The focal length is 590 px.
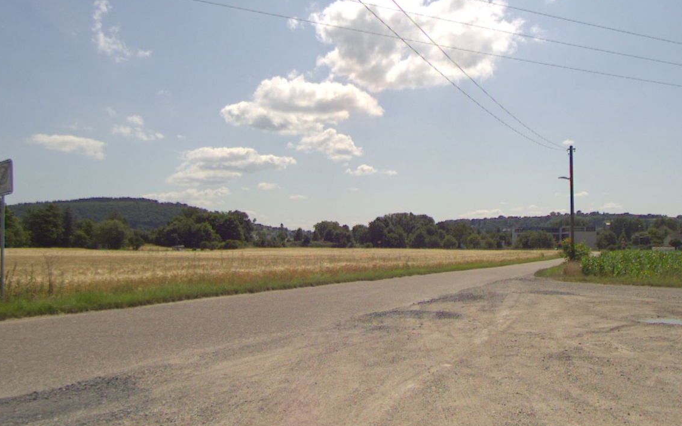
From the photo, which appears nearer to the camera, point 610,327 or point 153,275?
point 610,327

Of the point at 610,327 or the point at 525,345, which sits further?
the point at 610,327

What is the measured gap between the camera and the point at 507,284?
19.5m

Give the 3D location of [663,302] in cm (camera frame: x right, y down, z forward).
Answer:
(800, 214, 1438)

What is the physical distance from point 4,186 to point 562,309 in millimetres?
11878

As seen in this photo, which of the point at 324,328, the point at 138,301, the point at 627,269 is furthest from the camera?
the point at 627,269

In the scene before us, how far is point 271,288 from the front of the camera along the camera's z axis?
16.5 meters

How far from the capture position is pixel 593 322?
11149 mm

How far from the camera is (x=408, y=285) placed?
18.7m

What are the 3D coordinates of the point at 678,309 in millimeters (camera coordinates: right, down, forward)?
(7758, 2129, 13334)

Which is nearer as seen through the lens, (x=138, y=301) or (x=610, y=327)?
(x=610, y=327)

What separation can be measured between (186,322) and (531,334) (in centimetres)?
573

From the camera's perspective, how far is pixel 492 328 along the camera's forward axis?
33.4ft

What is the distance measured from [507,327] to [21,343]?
24.9 ft

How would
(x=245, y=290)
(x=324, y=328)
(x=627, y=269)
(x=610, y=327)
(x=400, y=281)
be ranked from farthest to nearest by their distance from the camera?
(x=627, y=269) → (x=400, y=281) → (x=245, y=290) → (x=610, y=327) → (x=324, y=328)

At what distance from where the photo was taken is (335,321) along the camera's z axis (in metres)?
10.7

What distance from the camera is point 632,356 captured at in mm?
7832

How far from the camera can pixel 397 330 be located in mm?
9943

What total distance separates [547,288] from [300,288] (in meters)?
7.71

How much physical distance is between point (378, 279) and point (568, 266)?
33.9ft

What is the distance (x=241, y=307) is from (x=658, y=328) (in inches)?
307

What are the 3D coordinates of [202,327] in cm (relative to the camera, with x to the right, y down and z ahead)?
(-223, 177, 941)

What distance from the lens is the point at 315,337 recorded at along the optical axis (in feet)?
28.7
